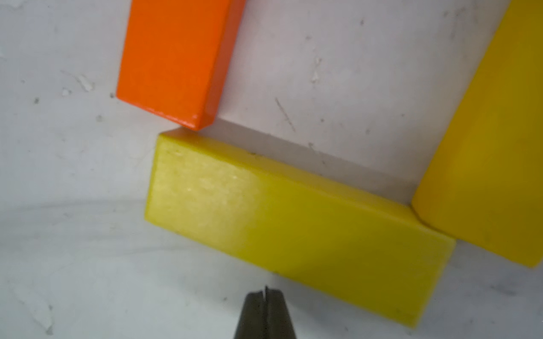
please estimate depth for the bottom yellow bar at column 295, row 230
1. 4.4 centimetres 2. 8.7 centimetres 3. 2.2 centimetres
Answer:
2
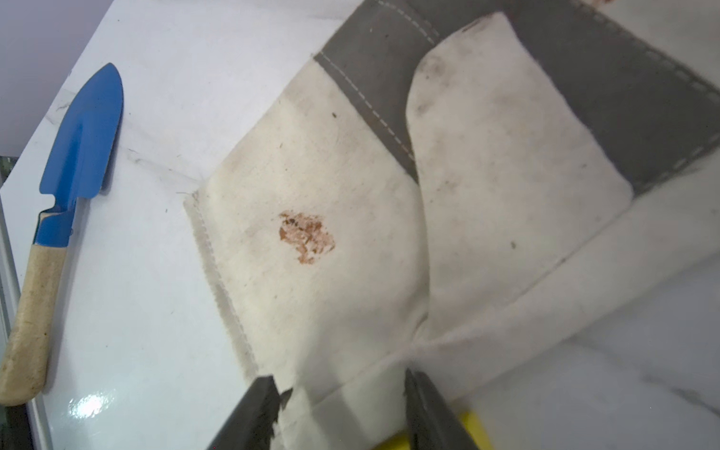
please estimate depth for the surface at column 582, row 378
1. 9.6 centimetres 2. 16.9 centimetres 3. 30.0 centimetres 4. 53.1 centimetres
Answer:
1
